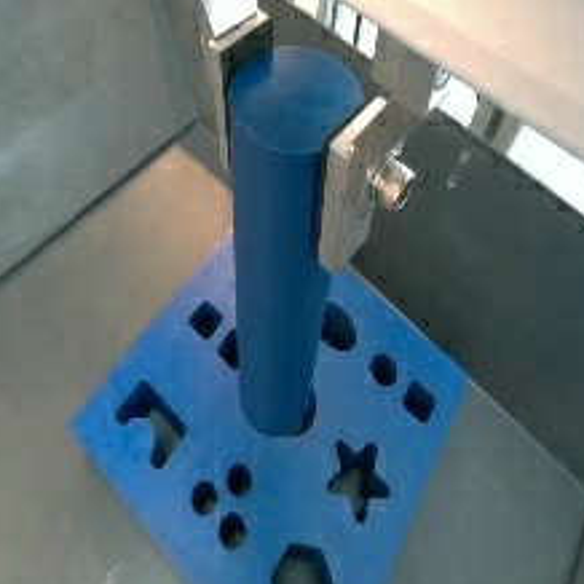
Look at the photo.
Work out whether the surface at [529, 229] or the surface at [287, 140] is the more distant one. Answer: I'd go with the surface at [529, 229].
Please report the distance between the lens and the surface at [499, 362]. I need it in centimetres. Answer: Roughly 39.1 cm from the viewpoint.
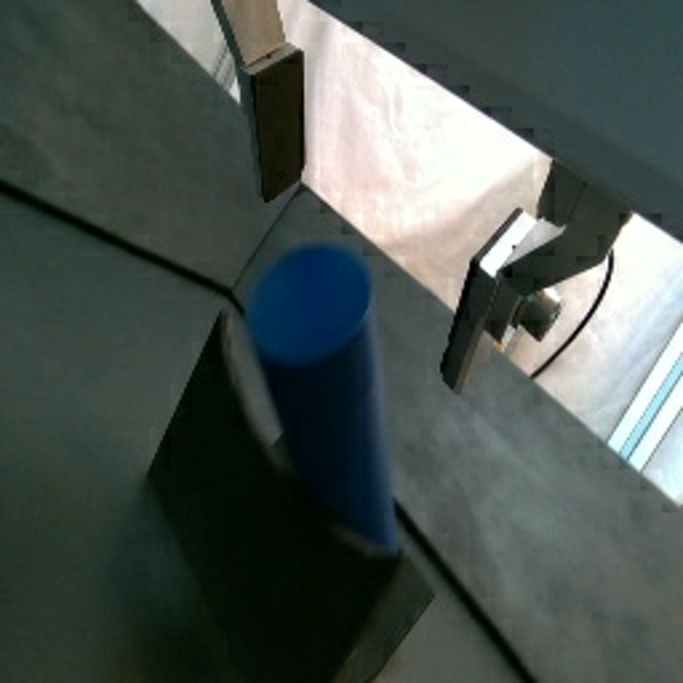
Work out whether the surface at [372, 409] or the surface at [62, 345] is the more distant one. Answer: I'd go with the surface at [62, 345].
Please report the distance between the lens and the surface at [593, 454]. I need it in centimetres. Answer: Roughly 40.4 cm from the viewpoint.
